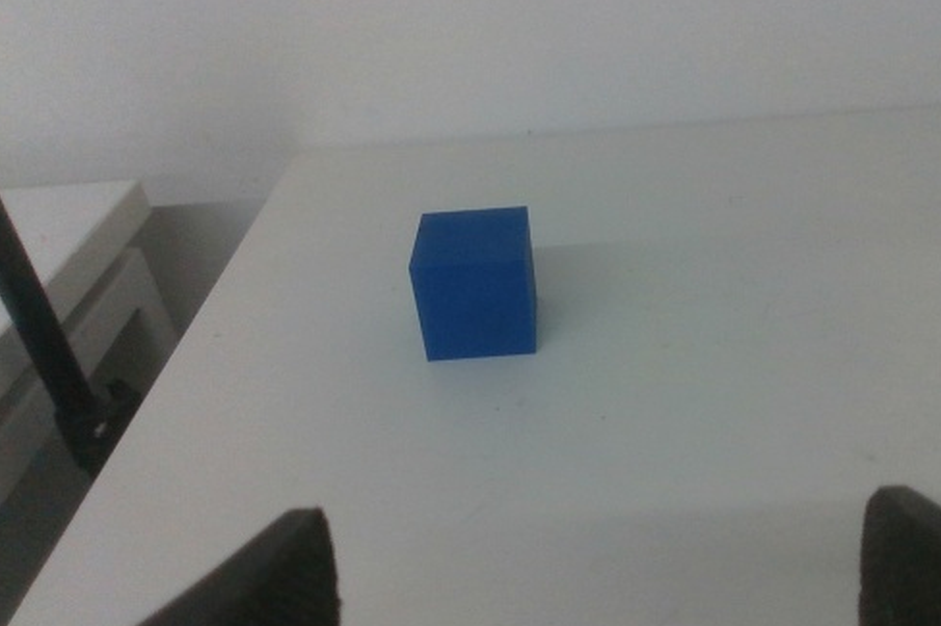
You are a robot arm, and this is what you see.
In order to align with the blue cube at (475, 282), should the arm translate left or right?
left
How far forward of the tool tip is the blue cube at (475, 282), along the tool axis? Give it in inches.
10.1
